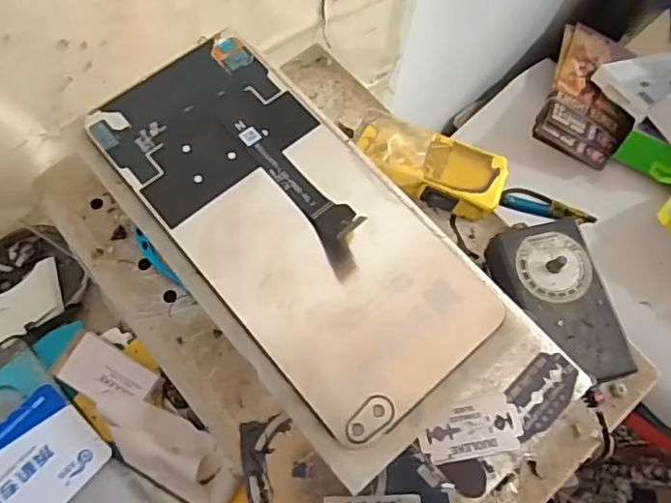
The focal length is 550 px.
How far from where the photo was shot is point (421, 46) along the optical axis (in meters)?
0.656

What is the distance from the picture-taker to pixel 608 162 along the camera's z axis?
0.812 m

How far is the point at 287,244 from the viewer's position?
0.624 feet

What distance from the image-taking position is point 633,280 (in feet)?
2.790

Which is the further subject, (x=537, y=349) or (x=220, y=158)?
(x=537, y=349)

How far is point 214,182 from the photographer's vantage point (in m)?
0.200

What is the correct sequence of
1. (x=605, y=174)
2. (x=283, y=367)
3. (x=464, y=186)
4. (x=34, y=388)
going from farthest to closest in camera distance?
(x=605, y=174), (x=464, y=186), (x=34, y=388), (x=283, y=367)

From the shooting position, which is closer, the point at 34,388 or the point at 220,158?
the point at 220,158

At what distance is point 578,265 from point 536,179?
599mm

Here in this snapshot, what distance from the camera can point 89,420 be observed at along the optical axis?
0.274m

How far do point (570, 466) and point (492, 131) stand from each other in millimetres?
665

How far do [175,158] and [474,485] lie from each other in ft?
0.557

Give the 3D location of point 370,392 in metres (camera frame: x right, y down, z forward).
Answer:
(0.011, 0.044, 0.173)

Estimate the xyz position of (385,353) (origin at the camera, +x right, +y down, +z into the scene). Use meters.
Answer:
(0.016, 0.033, 0.178)

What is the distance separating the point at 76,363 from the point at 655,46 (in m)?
1.112

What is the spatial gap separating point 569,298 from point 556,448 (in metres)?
0.081

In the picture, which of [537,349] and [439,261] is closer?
[439,261]

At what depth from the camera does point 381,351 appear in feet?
0.585

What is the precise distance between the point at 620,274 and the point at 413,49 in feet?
1.591

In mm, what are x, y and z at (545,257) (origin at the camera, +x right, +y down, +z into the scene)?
(115, 3, 301)

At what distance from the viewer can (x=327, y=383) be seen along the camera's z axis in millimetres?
174

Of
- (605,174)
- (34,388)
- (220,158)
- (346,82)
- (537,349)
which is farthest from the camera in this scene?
(605,174)

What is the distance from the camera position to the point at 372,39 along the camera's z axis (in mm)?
548
